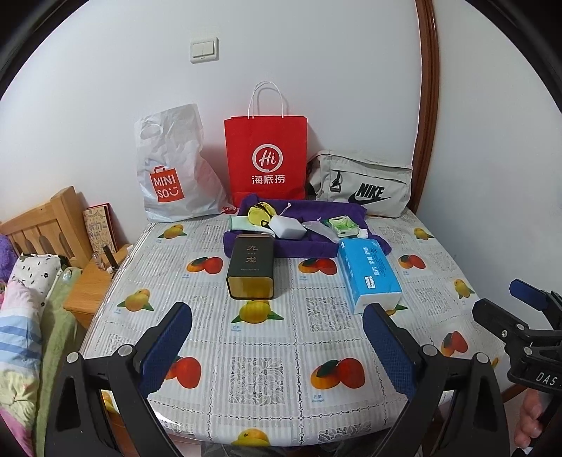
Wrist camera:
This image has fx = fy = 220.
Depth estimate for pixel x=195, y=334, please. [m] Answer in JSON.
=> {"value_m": 0.320}
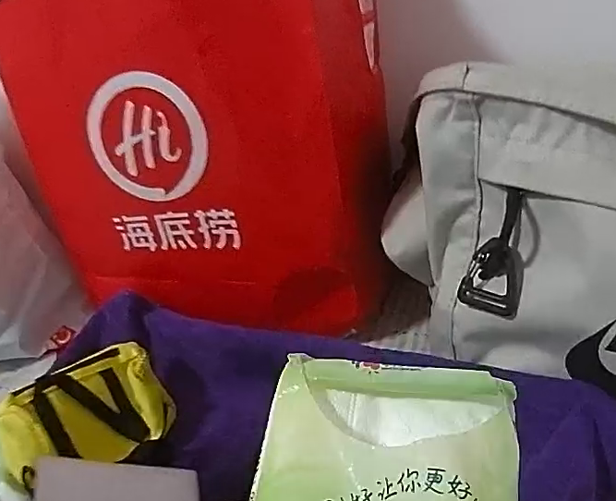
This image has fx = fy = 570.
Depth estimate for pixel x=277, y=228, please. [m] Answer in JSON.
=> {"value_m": 0.337}
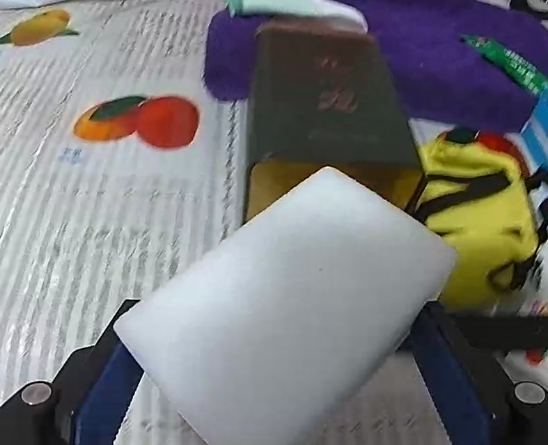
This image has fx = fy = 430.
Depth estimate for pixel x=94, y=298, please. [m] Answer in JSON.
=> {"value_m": 0.186}
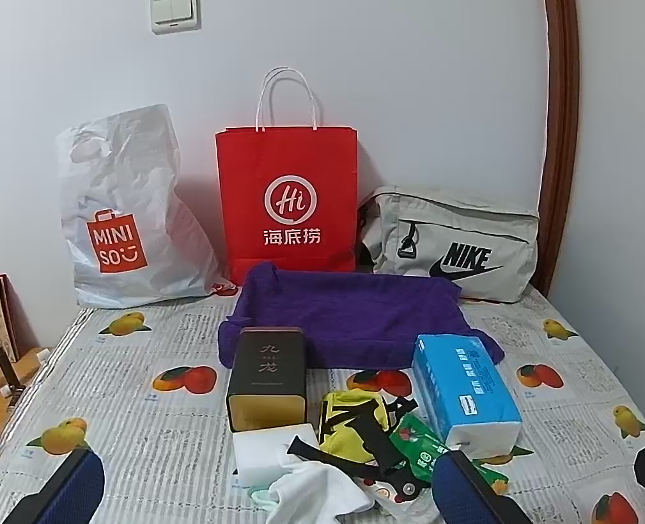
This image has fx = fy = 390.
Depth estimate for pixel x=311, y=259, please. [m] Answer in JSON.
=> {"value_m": 0.693}
